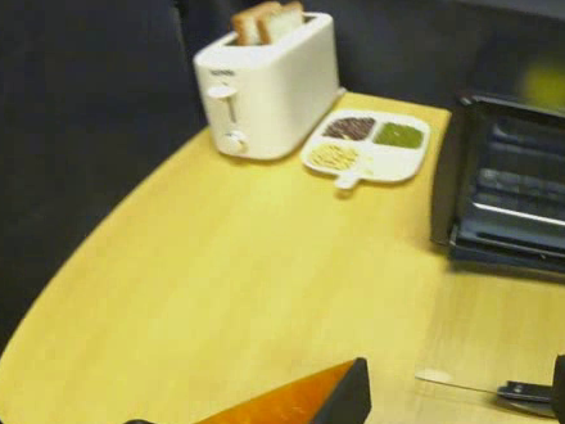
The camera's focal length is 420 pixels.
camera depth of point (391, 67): 662 millimetres.
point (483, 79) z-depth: 282 millimetres.
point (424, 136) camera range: 530 millimetres.
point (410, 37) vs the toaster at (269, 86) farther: Point (410, 37).
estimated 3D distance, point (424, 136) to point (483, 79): 251 millimetres.
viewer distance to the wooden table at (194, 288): 408 millimetres.
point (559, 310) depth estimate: 310 millimetres.
